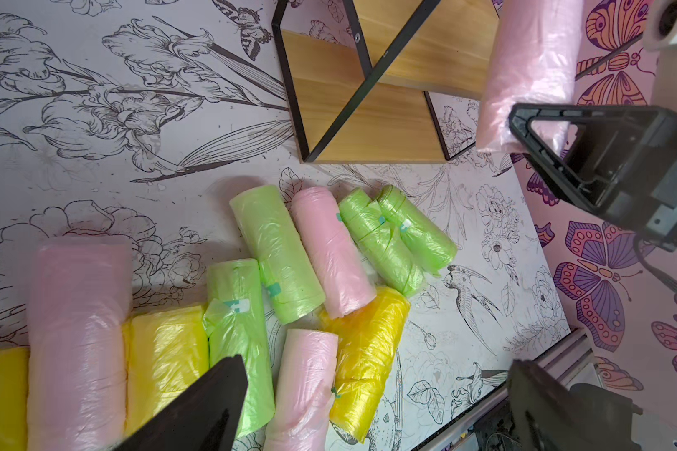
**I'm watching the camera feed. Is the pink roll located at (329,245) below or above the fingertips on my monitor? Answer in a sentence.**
The pink roll located at (329,245) appears above the fingertips in the photo.

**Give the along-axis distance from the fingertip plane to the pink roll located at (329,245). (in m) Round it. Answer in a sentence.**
Looking down the gripper's axis, the fingertips are behind the pink roll located at (329,245) by 0.20 m.

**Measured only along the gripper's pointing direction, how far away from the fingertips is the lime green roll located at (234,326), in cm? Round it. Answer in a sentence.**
The gripper's remaining advance to be level with the lime green roll located at (234,326) is 11 cm.

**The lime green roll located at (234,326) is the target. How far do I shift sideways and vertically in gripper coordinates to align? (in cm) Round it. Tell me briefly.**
It's 12 cm to the left and 10 cm down.

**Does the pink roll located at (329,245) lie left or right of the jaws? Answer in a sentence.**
To bring the tool in line with the pink roll located at (329,245), nudge it left.

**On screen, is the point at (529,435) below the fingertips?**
Yes.

